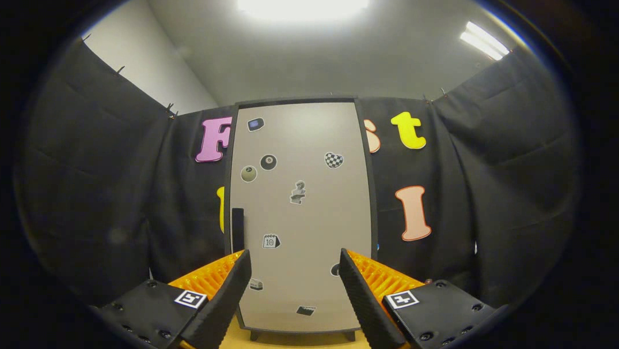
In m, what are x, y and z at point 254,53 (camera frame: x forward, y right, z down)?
(1.747, -0.630, -1.670)

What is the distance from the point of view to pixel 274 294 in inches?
15.25

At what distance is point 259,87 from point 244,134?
2350 mm

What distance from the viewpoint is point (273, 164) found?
473 millimetres

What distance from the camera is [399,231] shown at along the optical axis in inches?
32.44

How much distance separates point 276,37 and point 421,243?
2438 mm

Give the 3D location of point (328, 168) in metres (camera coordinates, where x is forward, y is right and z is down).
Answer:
(0.464, 0.047, -0.016)

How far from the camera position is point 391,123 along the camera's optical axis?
0.993 meters

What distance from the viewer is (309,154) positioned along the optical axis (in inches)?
18.75

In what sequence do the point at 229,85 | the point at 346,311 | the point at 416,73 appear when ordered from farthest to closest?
the point at 229,85 → the point at 416,73 → the point at 346,311

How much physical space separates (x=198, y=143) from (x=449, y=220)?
4.904 ft

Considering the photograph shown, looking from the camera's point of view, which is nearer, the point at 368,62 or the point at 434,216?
the point at 434,216

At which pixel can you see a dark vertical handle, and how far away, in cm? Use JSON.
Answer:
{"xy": [237, 229], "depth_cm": 40.9}

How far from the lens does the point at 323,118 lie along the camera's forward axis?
50.4cm

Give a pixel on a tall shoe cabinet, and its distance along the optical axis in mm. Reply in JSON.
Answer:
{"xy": [300, 217], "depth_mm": 436}

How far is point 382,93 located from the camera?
231.8 centimetres

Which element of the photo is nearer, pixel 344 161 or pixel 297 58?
pixel 344 161

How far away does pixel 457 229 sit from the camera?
27.89 inches

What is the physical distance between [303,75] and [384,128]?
5.636 ft
